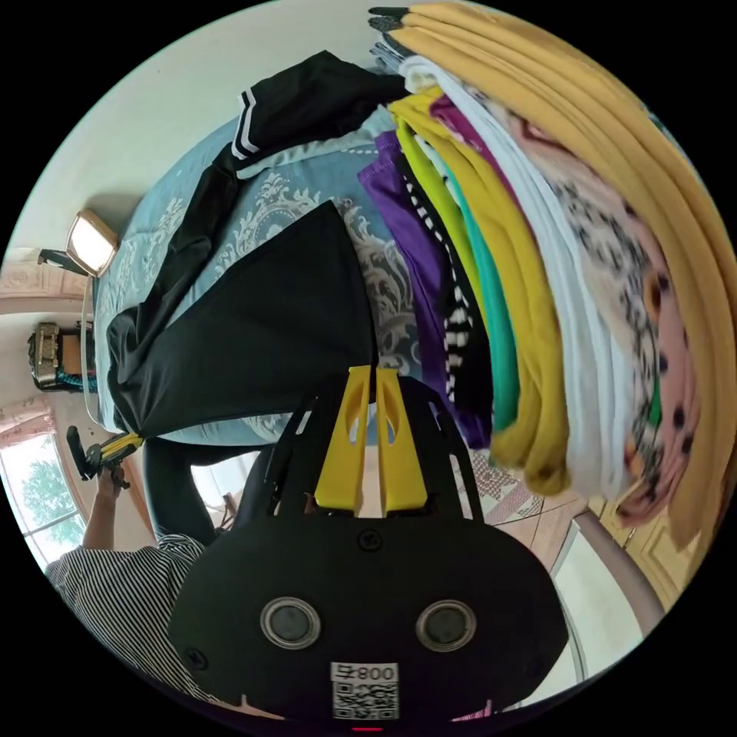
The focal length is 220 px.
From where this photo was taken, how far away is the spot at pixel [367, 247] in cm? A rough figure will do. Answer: 24 cm
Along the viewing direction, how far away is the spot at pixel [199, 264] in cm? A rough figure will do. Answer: 29 cm
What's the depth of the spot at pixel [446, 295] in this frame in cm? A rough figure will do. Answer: 16 cm
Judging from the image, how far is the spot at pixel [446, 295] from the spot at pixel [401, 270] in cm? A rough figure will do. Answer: 9 cm
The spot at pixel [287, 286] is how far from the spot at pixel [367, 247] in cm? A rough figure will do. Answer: 11 cm
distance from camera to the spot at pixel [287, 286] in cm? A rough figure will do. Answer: 25 cm
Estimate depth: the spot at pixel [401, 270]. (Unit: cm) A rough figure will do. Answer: 23 cm
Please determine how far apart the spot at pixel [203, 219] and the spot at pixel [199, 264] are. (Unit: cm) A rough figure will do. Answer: 9 cm
